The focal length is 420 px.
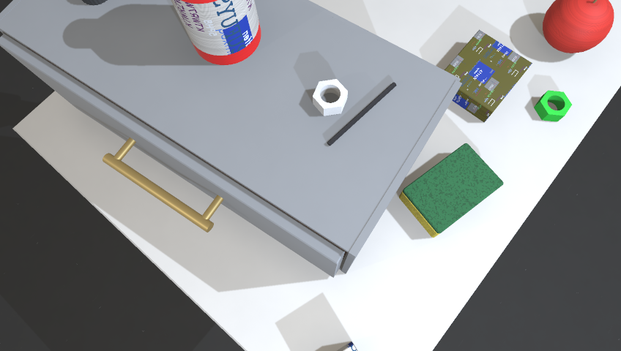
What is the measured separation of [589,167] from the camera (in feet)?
4.021

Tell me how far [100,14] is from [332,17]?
0.712 ft

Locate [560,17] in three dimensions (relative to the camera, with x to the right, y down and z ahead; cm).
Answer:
(29.5, -18.6, 50.0)

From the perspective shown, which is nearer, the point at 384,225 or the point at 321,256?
the point at 321,256

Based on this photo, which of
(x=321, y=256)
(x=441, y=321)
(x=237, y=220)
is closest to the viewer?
(x=321, y=256)

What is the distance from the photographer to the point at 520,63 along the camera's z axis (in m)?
0.510

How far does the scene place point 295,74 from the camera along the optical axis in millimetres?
372

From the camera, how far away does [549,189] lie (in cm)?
120.9

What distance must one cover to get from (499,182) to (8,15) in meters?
0.520

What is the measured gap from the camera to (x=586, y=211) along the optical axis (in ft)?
3.894

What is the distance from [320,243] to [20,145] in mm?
1334

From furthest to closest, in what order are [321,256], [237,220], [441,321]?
[237,220] > [441,321] > [321,256]

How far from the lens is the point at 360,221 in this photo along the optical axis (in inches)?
13.00

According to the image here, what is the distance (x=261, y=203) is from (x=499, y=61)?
1.161 feet

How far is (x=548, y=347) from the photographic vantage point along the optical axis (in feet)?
3.555

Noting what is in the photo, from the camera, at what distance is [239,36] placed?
1.139ft

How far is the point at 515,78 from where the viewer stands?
1.654ft

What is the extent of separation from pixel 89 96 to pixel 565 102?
1.701 feet

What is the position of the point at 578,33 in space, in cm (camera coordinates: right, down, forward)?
(31.3, -16.6, 49.4)

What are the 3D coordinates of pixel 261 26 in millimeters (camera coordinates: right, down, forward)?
(-45, -136, 388)

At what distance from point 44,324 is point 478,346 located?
1149 mm

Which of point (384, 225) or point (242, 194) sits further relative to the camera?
point (384, 225)

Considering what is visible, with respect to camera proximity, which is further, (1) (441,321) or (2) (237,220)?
(2) (237,220)
